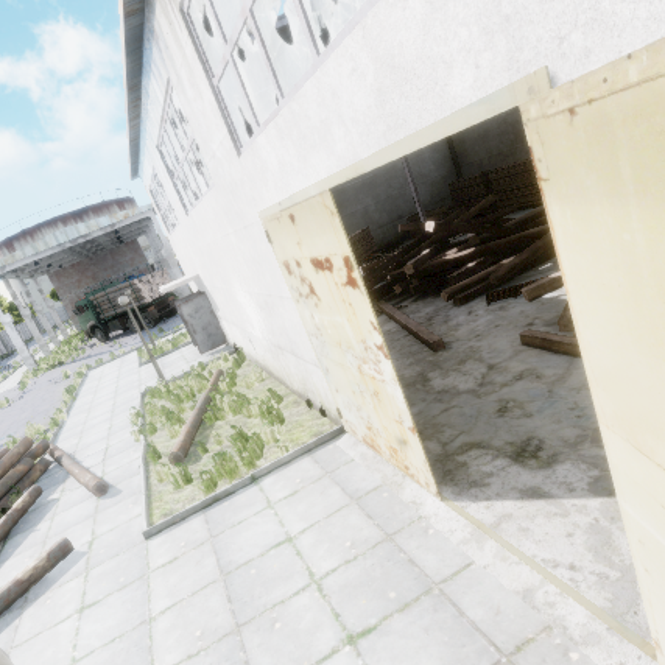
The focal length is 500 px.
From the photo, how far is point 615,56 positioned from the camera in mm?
2191

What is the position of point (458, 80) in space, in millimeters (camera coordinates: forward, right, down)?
(2998, 708, -1444)

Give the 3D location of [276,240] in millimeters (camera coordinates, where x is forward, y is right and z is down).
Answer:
(7493, -875, -1362)

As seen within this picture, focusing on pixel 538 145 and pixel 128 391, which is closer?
pixel 538 145

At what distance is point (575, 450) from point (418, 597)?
2.65 meters

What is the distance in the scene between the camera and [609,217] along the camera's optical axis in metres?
2.16

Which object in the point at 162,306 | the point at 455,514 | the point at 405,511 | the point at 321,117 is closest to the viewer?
the point at 321,117

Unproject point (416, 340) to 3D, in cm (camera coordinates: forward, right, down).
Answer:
(1189, 191, 21)

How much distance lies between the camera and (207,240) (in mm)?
13356

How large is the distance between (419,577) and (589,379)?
3.28 meters

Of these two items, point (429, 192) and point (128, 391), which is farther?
point (429, 192)

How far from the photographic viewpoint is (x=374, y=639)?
15.3ft

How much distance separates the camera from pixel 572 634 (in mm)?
4099

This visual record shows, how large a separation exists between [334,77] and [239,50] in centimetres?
1129

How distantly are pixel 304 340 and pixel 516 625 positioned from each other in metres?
5.41

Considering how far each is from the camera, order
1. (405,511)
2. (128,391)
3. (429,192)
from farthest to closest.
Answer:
(429,192) > (128,391) > (405,511)

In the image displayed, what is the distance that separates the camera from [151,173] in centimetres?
1811

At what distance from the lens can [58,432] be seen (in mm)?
16523

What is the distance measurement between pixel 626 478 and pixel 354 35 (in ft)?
11.2

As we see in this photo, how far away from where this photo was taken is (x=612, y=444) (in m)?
2.93

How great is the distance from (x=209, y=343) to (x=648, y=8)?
1861 cm

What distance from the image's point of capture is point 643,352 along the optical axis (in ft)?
7.49
